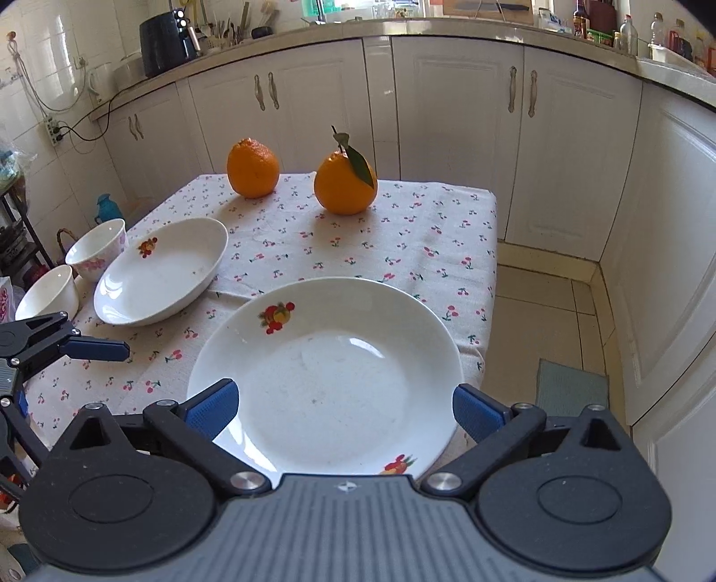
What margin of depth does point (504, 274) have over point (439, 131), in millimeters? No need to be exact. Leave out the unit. 203
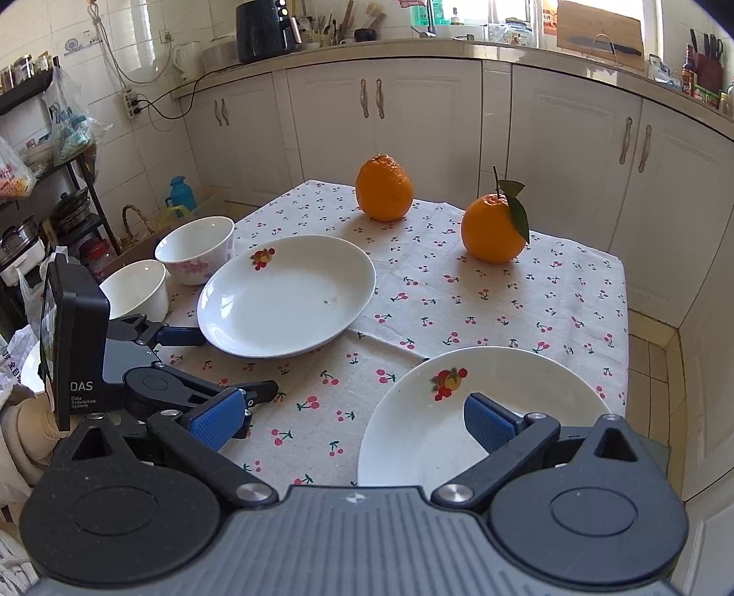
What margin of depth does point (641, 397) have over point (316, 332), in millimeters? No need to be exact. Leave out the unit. 435
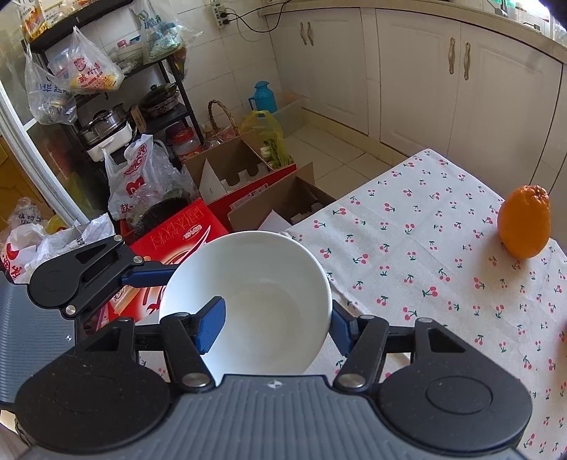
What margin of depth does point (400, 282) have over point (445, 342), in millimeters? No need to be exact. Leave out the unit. 189
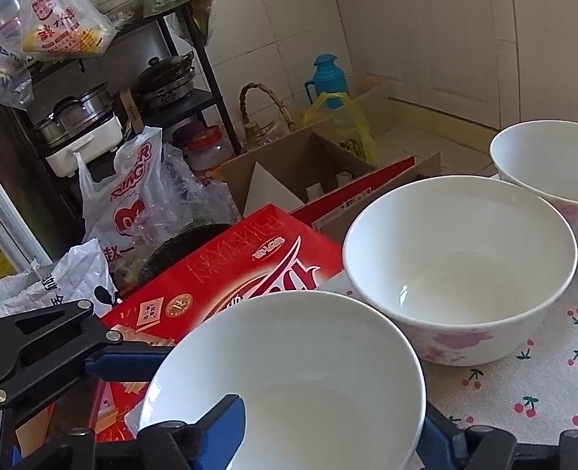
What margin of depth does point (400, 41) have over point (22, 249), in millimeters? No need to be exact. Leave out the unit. 713
